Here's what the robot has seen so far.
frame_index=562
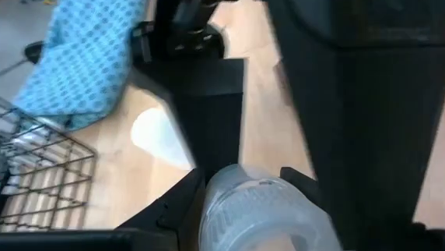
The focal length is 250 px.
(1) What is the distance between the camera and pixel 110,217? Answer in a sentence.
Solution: Seen from the camera, pixel 110,217 lies at a depth of 9.8 inches.
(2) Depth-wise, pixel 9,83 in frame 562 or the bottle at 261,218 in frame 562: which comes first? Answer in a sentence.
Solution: In the comparison between pixel 9,83 in frame 562 and the bottle at 261,218 in frame 562, the closer to the camera is the bottle at 261,218 in frame 562.
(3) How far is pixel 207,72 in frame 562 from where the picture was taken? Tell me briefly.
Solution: Pixel 207,72 in frame 562 is at a depth of 5.1 inches.
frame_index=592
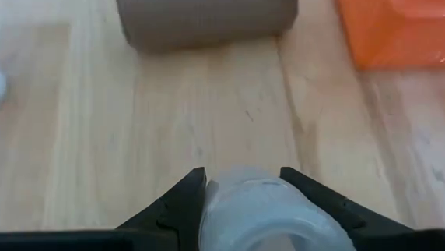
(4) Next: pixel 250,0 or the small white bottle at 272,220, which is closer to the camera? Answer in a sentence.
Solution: Comparing pixel 250,0 with the small white bottle at 272,220, the nearer to the camera is the small white bottle at 272,220.
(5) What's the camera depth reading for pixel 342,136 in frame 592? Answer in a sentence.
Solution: The camera is separated from pixel 342,136 in frame 592 by 5.7 inches.
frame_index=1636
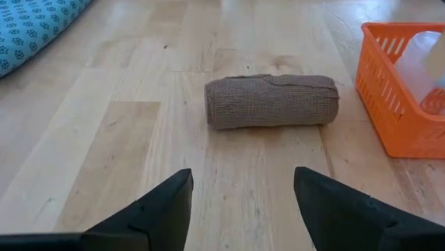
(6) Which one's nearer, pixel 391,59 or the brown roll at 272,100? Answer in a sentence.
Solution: In this photo, of pixel 391,59 and the brown roll at 272,100, the one closer to the camera is the brown roll at 272,100.
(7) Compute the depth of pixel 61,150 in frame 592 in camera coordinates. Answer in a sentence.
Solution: From the lens, pixel 61,150 in frame 592 is about 5.6 inches away.
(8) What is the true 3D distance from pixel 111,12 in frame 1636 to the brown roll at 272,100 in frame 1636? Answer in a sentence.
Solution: distance from pixel 111,12 in frame 1636 to the brown roll at 272,100 in frame 1636 is roughly 11.4 inches
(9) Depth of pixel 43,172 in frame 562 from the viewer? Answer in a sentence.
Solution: The distance from the camera to pixel 43,172 in frame 562 comes out to 13.1 inches.
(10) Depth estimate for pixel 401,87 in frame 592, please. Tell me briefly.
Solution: Pixel 401,87 in frame 592 is at a depth of 6.2 inches.
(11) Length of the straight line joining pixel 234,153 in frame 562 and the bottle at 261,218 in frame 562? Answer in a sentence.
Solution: The straight-line distance between pixel 234,153 in frame 562 and the bottle at 261,218 in frame 562 is 2.1 inches.
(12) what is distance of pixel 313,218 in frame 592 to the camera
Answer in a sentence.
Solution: Measured from the camera, pixel 313,218 in frame 592 is 2.8 inches away.
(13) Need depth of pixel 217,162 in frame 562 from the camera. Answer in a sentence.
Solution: From where the picture was taken, pixel 217,162 in frame 562 is about 4.5 inches away.
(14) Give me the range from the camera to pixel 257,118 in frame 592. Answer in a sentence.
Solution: The camera sees pixel 257,118 in frame 592 at a depth of 5.9 inches.
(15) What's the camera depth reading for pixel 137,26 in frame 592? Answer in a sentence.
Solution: From the look of it, pixel 137,26 in frame 592 is 5.9 inches from the camera.
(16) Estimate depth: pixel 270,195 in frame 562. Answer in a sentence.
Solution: The estimated depth of pixel 270,195 in frame 562 from the camera is 3.0 inches.
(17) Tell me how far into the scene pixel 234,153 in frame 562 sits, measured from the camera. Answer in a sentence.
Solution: Pixel 234,153 in frame 562 lies at roughly 4.7 inches from the camera.
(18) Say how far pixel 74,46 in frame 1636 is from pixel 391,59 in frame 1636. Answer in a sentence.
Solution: Measured in 3D, the distance from pixel 74,46 in frame 1636 to pixel 391,59 in frame 1636 is 13.5 inches.
